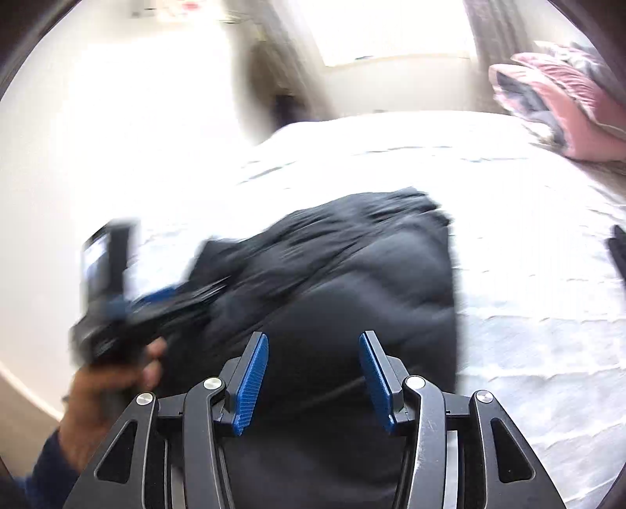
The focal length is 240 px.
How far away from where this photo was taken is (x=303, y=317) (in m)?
0.150

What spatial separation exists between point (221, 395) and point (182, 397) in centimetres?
1.5

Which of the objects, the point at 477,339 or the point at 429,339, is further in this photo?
the point at 477,339

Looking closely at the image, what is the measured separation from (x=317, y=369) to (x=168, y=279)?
1.067 ft

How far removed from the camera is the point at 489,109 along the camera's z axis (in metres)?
1.313

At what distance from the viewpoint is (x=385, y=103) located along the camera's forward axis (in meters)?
1.752

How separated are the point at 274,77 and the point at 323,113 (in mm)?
612

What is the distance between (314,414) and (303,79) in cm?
253.0

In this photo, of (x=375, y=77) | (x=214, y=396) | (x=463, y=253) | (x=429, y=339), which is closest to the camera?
(x=214, y=396)

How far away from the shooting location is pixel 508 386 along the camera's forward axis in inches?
5.96

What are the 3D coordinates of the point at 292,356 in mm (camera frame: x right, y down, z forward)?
(-14, 51, 143)

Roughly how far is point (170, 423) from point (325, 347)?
9.8 cm

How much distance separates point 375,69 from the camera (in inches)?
60.95

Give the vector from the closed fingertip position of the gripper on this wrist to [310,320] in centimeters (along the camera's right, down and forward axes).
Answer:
(-0.4, -0.7, 1.8)

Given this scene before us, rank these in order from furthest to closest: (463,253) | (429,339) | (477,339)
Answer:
(463,253) > (477,339) > (429,339)

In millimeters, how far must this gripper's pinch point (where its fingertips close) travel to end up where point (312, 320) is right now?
20

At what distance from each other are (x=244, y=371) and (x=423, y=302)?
120mm

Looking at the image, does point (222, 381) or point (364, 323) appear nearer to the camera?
point (222, 381)

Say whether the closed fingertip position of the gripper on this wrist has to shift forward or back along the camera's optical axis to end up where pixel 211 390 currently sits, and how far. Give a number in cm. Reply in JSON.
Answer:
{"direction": "back", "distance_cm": 6.4}

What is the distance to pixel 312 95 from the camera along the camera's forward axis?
73.92 inches

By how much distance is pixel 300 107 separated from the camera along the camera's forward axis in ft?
6.207

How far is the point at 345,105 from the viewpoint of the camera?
1.879m

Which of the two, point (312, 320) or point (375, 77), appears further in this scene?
point (375, 77)

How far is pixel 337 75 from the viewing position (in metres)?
1.675

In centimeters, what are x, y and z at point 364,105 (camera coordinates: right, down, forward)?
(46.7, -156.6, 183.3)

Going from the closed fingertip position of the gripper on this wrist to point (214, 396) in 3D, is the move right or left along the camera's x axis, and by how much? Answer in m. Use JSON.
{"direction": "left", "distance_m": 0.032}

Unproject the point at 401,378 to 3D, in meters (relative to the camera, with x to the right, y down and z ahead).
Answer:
(0.030, 0.037, 0.074)
